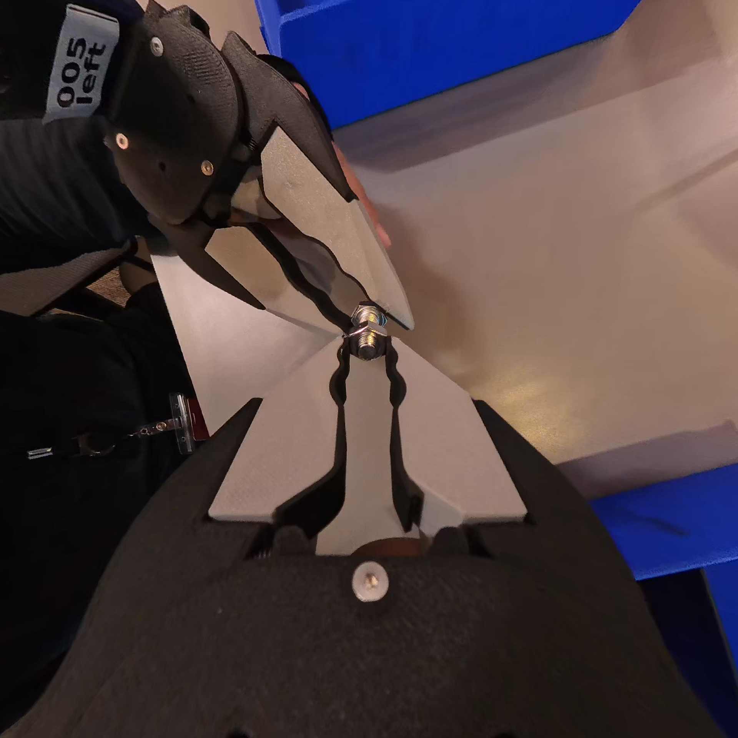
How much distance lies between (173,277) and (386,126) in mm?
237

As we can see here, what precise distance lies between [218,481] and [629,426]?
1.022ft

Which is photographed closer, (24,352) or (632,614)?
(632,614)

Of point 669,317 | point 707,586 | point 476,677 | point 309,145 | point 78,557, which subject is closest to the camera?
point 476,677

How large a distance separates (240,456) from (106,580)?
30 millimetres

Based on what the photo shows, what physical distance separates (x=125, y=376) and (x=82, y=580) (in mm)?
196

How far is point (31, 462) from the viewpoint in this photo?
10.12 inches

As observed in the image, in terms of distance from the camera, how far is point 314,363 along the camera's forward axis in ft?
0.368

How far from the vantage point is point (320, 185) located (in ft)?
0.430

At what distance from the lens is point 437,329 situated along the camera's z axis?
0.268 metres

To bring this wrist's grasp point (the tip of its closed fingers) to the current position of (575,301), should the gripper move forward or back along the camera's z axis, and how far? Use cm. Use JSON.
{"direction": "forward", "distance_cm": 10.7}

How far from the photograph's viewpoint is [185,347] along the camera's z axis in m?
0.285

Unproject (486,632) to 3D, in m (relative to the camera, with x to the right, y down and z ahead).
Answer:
(0.017, 0.038, 0.044)

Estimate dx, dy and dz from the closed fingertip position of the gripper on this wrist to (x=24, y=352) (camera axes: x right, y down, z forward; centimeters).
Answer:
(-31.0, 0.0, 12.6)

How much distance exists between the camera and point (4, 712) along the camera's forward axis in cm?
24.1

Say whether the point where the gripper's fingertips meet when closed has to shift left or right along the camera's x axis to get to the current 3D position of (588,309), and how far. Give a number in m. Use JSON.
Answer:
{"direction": "right", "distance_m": 0.184}

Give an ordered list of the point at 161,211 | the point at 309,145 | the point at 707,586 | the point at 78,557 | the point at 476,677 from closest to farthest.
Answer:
the point at 476,677, the point at 309,145, the point at 161,211, the point at 707,586, the point at 78,557

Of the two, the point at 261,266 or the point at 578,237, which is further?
the point at 578,237

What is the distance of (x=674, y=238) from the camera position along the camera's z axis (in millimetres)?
255

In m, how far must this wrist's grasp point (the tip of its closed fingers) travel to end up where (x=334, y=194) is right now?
0.065

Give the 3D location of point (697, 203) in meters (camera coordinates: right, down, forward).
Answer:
(0.270, -0.135, 0.254)

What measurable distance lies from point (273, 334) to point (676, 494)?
338 mm

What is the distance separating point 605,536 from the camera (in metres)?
0.060

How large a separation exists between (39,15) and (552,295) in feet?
1.003

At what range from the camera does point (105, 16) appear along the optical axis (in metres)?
0.108

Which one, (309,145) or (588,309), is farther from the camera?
(588,309)

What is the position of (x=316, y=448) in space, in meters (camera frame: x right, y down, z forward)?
(-0.013, 0.020, 0.078)
